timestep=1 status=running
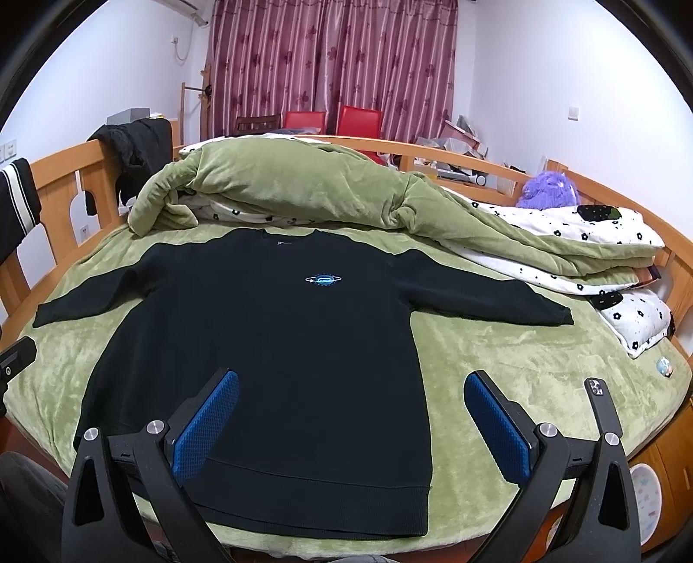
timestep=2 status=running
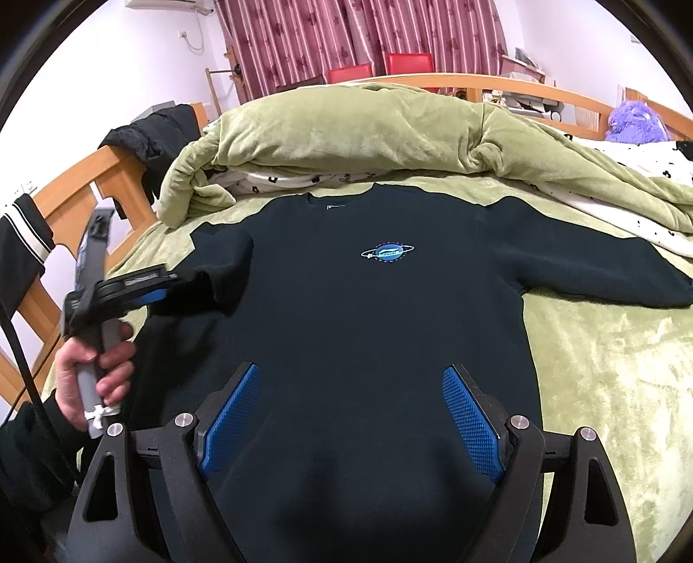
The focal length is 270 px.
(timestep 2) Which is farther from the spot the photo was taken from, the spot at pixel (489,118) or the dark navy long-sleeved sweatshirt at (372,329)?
the spot at pixel (489,118)
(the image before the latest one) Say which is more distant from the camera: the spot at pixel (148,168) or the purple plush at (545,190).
the purple plush at (545,190)
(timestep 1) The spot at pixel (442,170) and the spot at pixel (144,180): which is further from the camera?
the spot at pixel (442,170)
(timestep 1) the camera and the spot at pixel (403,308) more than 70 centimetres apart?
no
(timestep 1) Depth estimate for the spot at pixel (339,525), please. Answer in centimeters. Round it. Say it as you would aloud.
nineteen centimetres
